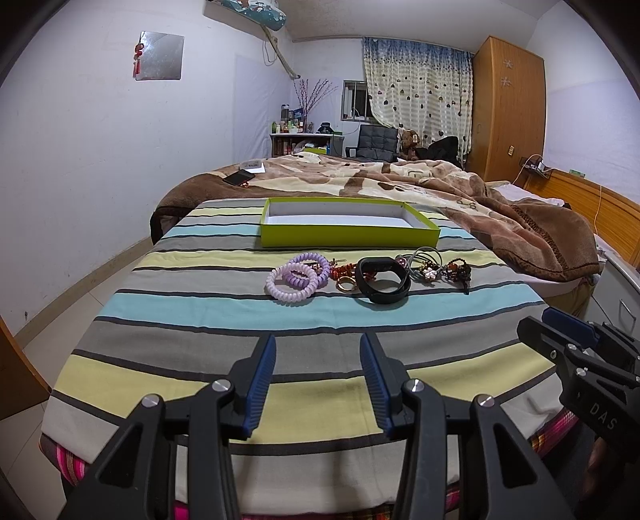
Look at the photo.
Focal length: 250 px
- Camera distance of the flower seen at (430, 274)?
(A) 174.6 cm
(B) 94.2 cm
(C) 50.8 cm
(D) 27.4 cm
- D
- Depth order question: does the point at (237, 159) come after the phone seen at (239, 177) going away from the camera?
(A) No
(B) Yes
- B
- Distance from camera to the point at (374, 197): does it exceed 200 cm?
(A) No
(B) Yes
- A
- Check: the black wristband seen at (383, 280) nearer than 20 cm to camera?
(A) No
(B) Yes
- A
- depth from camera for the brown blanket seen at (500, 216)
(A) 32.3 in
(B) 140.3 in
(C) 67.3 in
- A
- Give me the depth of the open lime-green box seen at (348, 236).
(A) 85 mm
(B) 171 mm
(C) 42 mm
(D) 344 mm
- D
